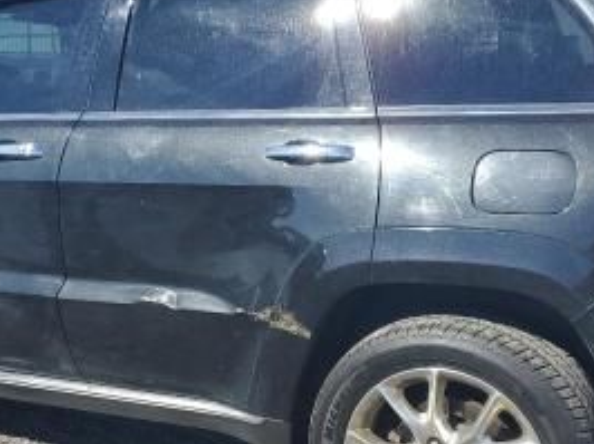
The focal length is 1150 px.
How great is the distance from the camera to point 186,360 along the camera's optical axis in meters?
3.60

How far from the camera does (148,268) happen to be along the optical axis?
3.61 m

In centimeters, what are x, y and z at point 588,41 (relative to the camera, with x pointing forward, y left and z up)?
(315, -78, 48)

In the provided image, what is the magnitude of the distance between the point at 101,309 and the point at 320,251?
0.83 metres

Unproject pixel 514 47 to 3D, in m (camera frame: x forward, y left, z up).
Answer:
(3.24, -0.60, 0.48)

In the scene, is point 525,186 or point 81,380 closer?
point 525,186

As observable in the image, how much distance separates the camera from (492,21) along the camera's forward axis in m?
3.29

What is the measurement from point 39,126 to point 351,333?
4.13 ft

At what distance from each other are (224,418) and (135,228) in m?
0.66

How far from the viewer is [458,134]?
319 centimetres

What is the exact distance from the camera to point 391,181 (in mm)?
3222

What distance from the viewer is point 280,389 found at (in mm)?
3464

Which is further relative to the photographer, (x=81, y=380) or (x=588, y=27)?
(x=81, y=380)

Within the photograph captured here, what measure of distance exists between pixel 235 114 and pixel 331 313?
2.22 ft

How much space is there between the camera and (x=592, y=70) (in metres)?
3.13

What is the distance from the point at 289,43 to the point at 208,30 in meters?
0.30

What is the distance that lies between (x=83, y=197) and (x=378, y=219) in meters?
1.02

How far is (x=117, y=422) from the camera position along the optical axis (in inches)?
186

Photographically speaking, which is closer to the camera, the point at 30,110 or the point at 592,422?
the point at 592,422

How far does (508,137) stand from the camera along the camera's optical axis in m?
3.13

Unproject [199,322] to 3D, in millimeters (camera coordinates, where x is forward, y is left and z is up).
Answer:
(3538, 302, -312)
